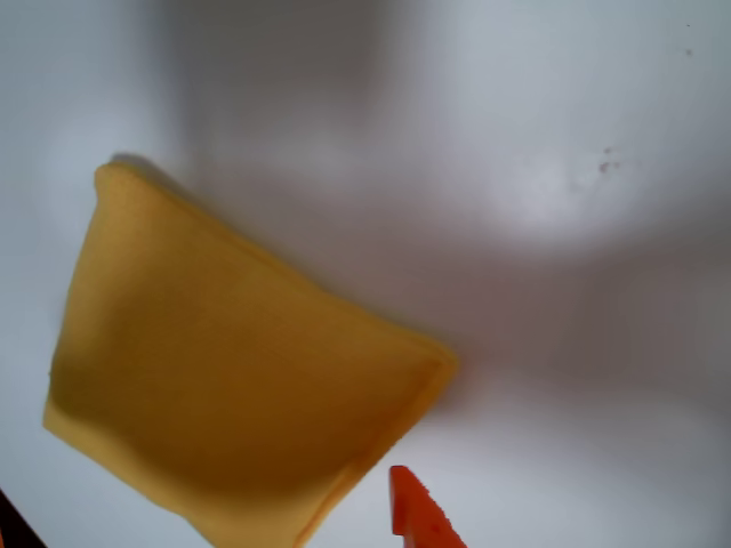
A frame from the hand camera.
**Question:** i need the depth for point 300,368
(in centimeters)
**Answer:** Approx. 12.2 centimeters

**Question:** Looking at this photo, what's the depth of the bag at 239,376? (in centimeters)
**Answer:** Approx. 12.6 centimeters

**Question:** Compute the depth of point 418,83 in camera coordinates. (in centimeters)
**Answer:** Approx. 9.2 centimeters

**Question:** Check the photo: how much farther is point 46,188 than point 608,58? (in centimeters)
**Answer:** Approx. 2.8 centimeters

